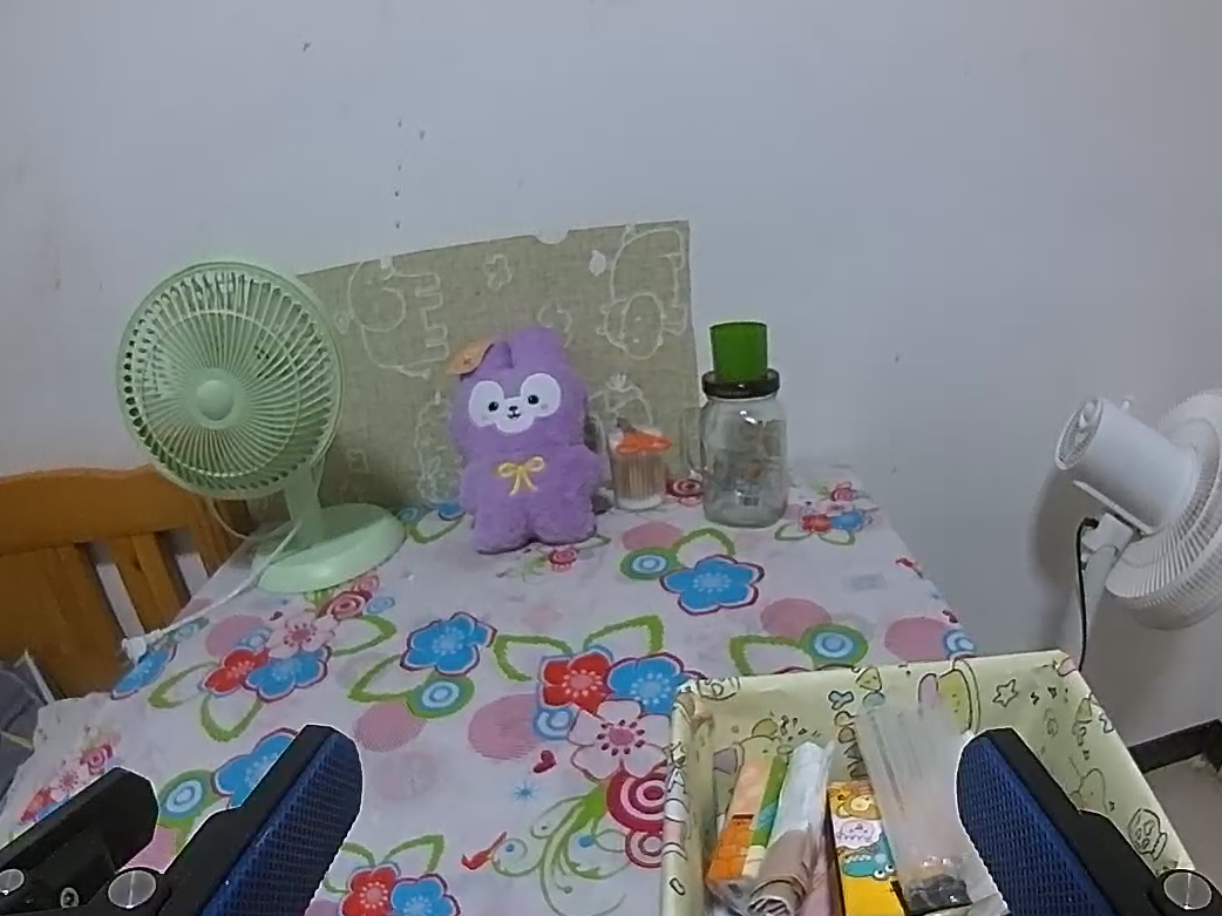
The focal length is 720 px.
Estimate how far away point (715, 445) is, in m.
0.667
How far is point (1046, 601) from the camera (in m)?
0.926
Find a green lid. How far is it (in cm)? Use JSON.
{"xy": [739, 352], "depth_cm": 62.7}
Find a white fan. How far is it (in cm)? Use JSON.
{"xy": [1180, 506], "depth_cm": 63.9}
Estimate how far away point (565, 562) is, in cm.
65.7
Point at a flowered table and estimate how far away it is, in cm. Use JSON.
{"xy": [476, 699], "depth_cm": 48.5}
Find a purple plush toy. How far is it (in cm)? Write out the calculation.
Position in the image: (525, 441)
Endpoints: (457, 448), (586, 431)
Size in the image = √((586 − 457)² + (448 − 431)²) = 130 px
Real size ≈ 12.8 cm
Distance = focal length × real size ÷ size in the image = 720 × 12.8 ÷ 130 = 70.9 cm
